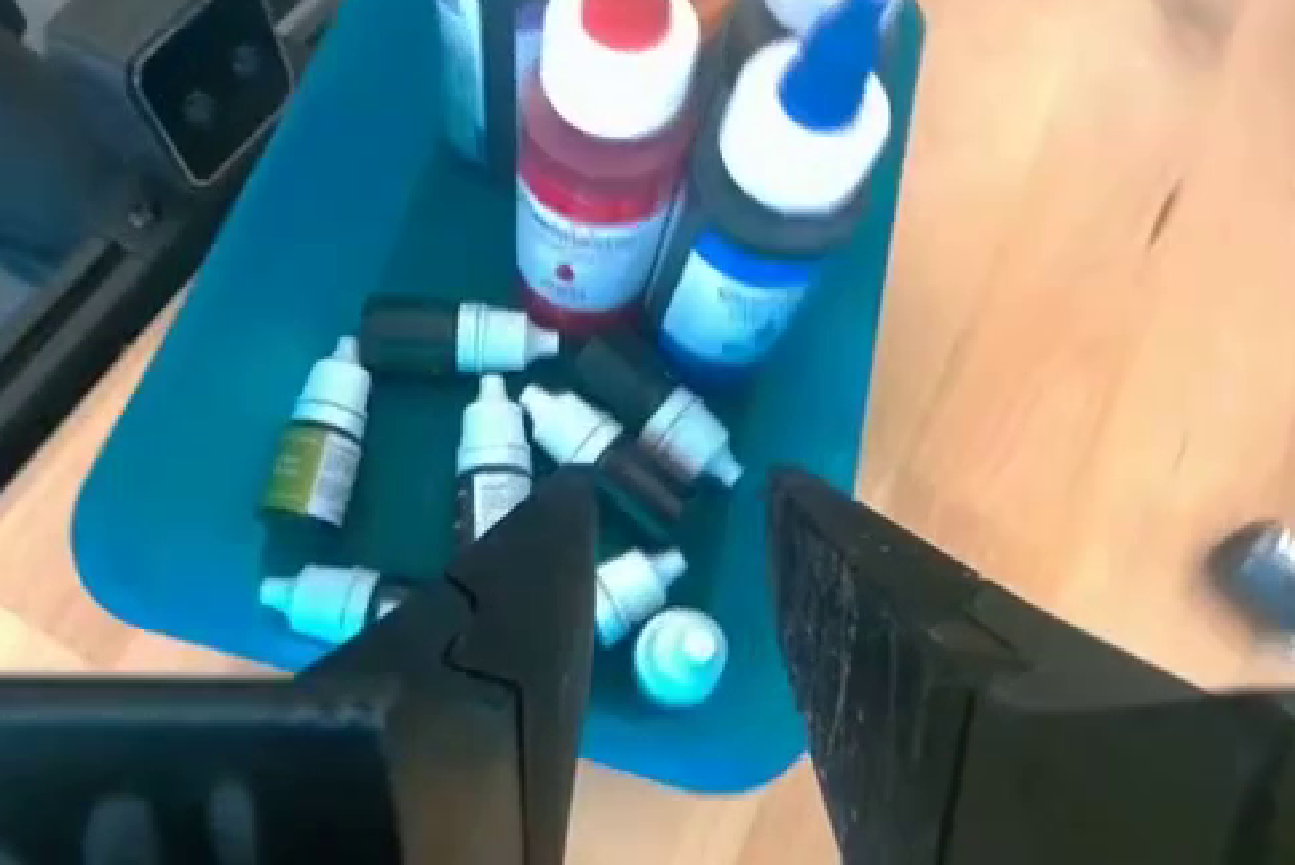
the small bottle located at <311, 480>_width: 0.016m
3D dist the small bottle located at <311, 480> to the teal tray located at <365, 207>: 0.069m
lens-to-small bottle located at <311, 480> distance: 0.193m
